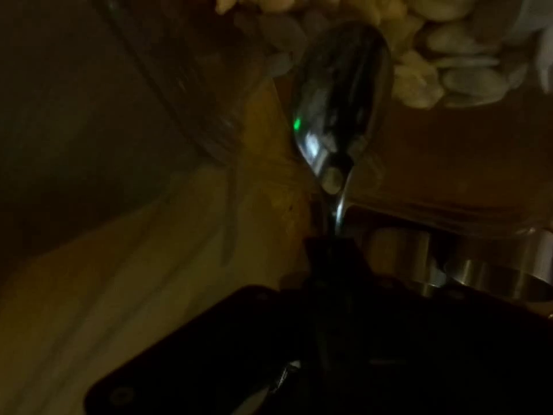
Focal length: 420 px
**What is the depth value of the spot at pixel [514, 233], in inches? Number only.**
10.9

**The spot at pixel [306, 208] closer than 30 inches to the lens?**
Yes.

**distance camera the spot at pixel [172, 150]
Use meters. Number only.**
0.177

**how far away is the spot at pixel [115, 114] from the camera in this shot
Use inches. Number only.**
5.6

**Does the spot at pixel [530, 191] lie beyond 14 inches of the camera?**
No.

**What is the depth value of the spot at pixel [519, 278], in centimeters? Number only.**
30.7

